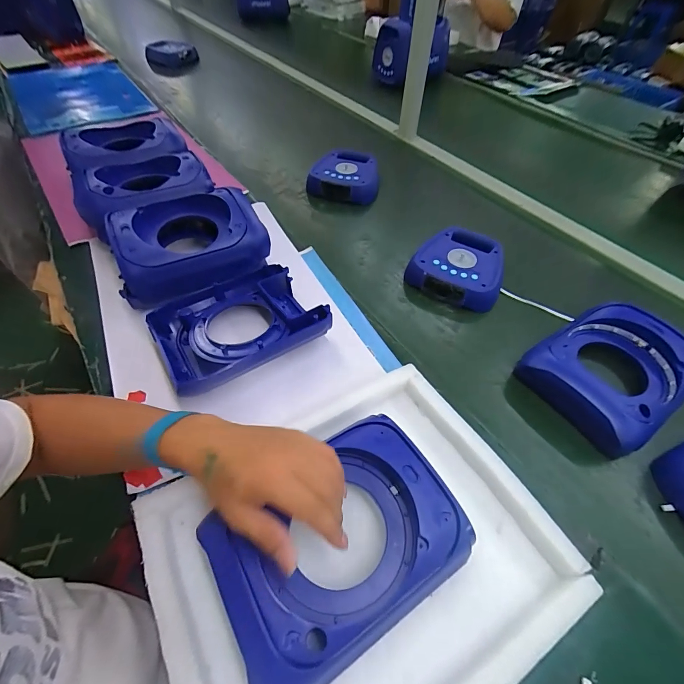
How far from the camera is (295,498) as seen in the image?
0.273 meters

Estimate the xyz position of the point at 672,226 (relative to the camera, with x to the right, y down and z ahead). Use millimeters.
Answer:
(896, -313, 943)

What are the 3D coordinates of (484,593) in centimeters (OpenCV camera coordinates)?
(13.6, 24.0, 33.1)

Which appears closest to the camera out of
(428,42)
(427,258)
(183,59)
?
(427,258)

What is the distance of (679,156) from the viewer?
1077mm

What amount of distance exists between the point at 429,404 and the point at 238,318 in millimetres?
327

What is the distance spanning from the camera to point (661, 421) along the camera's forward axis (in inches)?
18.10

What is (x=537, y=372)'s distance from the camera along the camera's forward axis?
1.576 ft

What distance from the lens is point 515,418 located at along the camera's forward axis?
1.590ft

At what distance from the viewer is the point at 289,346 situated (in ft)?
1.521

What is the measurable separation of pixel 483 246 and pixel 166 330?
0.562 m

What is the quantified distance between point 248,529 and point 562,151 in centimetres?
169.2

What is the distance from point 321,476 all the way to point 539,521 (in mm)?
243

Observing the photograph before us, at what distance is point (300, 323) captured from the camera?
0.483m

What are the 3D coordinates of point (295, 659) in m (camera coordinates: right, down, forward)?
(-0.035, 0.240, 0.263)

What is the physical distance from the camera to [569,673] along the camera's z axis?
31.4 cm

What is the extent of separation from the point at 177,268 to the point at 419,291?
15.62 inches

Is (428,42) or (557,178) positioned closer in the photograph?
(428,42)

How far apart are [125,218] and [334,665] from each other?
0.619 m

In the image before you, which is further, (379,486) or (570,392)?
(570,392)

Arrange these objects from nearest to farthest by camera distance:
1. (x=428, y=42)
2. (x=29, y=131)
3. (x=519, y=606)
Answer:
1. (x=519, y=606)
2. (x=428, y=42)
3. (x=29, y=131)

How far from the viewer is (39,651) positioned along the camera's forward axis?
24.3 centimetres

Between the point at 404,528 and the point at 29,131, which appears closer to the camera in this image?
the point at 404,528
